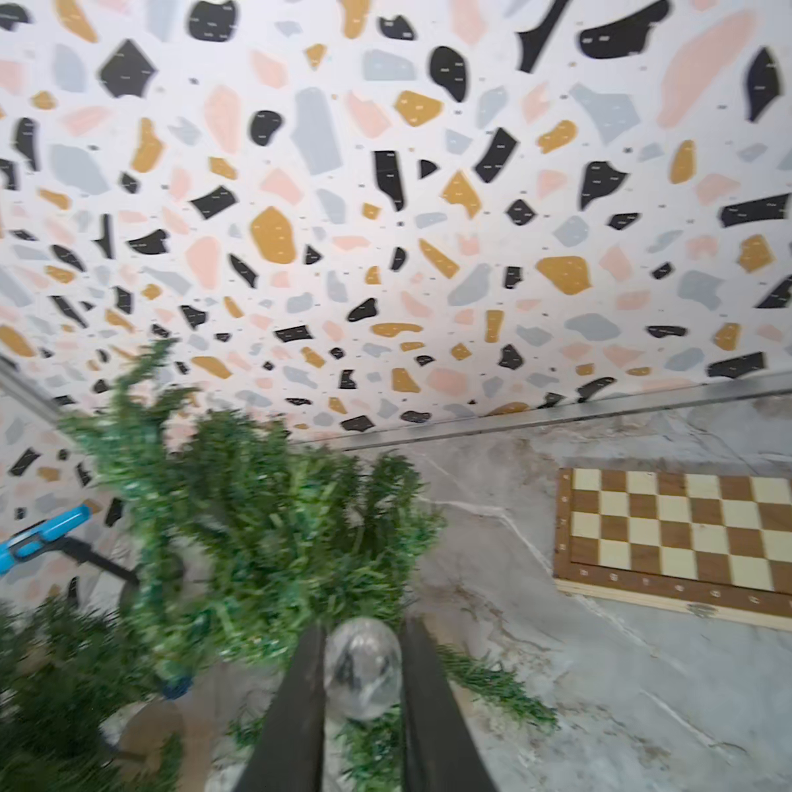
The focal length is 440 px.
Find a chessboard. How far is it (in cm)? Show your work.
Location: (758, 551)
Endpoints: (720, 618), (744, 476)
Apparent span = sqrt((744 - 720)^2 + (618 - 476)^2) = 144 px
Physical span: about 12.8 cm
Depth = focal length * physical span / apparent span = 440 * 12.8 / 144 = 39.1 cm
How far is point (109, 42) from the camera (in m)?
0.391
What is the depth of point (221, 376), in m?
0.697
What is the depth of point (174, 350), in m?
0.668
